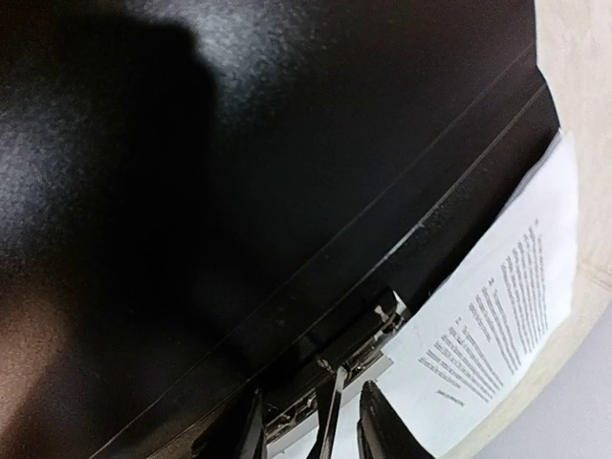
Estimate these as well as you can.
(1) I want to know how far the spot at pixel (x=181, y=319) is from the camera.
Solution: The camera is 3.1 inches from the spot at pixel (x=181, y=319).
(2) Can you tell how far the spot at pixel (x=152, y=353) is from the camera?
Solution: The camera is 3.2 inches from the spot at pixel (x=152, y=353).
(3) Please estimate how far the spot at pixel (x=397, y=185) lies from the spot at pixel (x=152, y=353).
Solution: I'd say 3.3 inches.
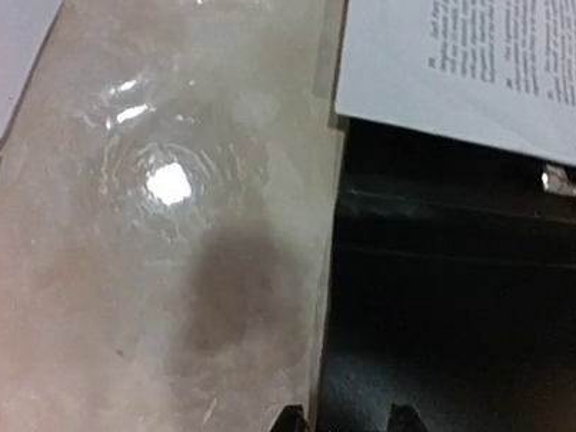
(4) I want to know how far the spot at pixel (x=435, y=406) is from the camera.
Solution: The camera is 6.9 inches from the spot at pixel (x=435, y=406).
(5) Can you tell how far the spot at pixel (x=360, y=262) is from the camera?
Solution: The camera is 6.8 inches from the spot at pixel (x=360, y=262).
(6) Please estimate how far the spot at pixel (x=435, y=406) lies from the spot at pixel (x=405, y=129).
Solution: I'd say 4.3 inches.
